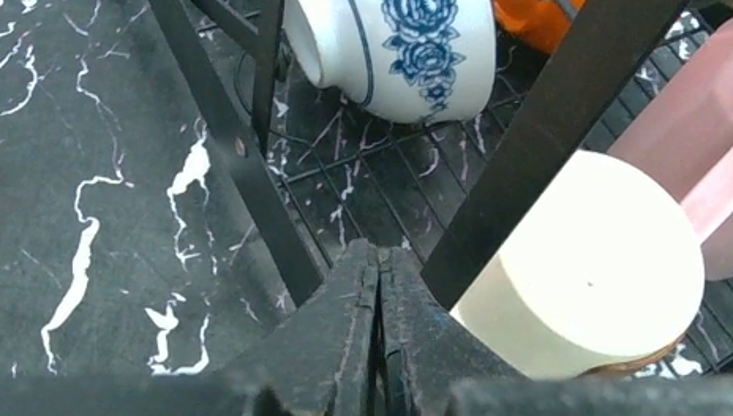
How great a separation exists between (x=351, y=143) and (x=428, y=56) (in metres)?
0.092

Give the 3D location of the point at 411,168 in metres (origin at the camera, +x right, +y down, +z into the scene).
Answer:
(0.022, -0.019, 0.326)

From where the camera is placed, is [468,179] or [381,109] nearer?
[381,109]

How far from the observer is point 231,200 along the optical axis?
0.992 ft

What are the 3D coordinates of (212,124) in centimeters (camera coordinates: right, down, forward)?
(-6.3, -3.5, 28.4)

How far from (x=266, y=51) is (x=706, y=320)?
0.241m

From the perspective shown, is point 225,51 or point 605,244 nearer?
point 605,244

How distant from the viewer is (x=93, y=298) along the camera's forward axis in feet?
0.892

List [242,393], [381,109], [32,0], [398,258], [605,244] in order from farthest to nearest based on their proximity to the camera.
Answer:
1. [32,0]
2. [381,109]
3. [605,244]
4. [398,258]
5. [242,393]

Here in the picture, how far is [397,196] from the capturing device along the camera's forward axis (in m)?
0.317

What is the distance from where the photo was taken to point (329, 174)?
0.316m

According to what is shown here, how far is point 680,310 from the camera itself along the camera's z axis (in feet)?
0.618

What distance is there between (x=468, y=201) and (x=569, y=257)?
0.251ft

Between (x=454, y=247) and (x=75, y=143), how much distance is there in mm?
223

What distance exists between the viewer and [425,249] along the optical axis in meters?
0.307

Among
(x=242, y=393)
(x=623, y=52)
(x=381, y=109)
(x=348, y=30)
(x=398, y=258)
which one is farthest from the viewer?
(x=381, y=109)

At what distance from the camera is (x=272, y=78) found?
217 millimetres

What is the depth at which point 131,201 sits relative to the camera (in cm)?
29.4

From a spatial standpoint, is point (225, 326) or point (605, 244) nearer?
point (605, 244)

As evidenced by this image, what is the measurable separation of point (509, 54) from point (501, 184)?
275mm

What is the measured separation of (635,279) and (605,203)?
2.4 cm

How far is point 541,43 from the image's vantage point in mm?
321

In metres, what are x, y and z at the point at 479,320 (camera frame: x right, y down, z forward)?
(0.034, 0.033, 0.203)
